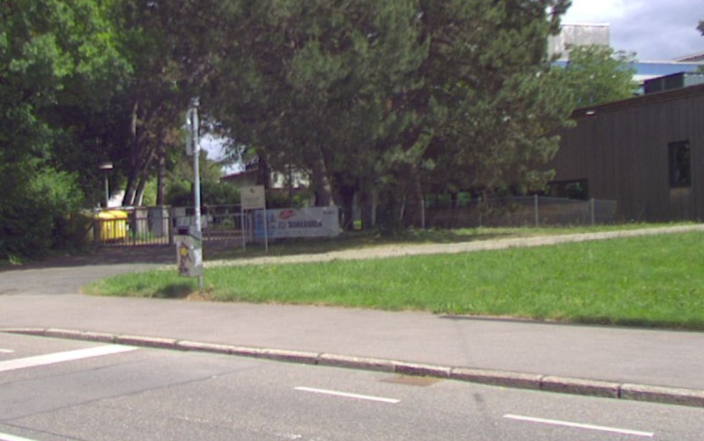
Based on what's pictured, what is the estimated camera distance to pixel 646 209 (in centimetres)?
3626

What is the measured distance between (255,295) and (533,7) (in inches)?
656

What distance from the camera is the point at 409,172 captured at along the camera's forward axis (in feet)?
101

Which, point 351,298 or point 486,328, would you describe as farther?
point 351,298

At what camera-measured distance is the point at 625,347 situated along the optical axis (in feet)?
34.1

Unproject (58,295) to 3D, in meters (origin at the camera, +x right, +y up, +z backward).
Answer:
(-5.70, -1.44, -16.99)

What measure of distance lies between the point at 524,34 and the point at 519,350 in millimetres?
17512

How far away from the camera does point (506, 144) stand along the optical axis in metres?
30.5

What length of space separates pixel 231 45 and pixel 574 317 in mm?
15573

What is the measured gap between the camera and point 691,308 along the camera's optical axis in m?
12.1

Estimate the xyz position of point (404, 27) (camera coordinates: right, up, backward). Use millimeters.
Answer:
(1289, 4946, -24436)

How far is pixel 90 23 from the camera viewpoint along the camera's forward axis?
80.1 ft

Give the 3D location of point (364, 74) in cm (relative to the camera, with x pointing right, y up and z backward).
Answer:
(28, 383, -2500)

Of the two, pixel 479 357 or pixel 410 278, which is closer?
pixel 479 357

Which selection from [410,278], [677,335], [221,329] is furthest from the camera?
[410,278]

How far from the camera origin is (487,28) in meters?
27.5

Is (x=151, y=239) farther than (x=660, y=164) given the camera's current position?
Yes

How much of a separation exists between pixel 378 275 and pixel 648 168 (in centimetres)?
2179

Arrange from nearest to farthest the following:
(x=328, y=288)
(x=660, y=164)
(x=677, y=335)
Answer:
(x=677, y=335), (x=328, y=288), (x=660, y=164)

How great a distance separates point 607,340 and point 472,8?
1698cm

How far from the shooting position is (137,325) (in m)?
12.6

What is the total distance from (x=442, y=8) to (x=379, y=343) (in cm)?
1765

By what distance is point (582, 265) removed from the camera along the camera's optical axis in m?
17.2
